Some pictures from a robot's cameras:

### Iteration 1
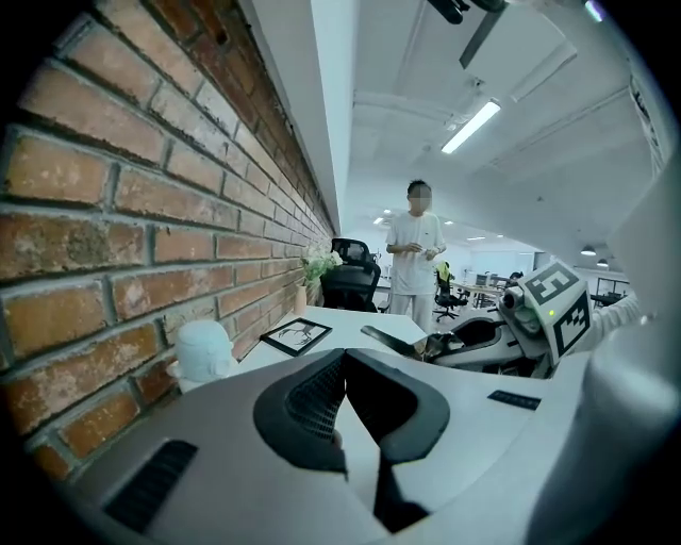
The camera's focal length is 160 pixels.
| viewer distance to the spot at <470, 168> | 250.8 centimetres |

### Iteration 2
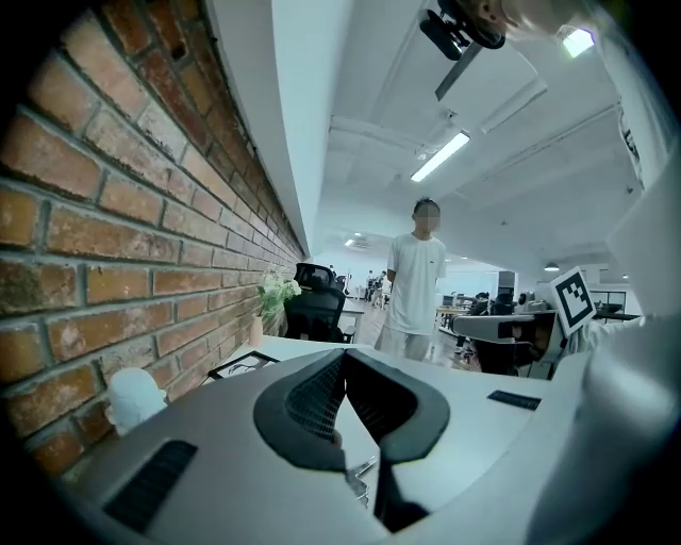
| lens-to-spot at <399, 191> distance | 328.3 centimetres |
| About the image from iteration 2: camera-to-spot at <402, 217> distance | 352.0 centimetres |
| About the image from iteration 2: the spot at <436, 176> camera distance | 247.1 centimetres |
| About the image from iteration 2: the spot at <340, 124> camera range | 146.7 centimetres |
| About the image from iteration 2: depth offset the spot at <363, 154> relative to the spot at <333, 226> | -121.6 centimetres |
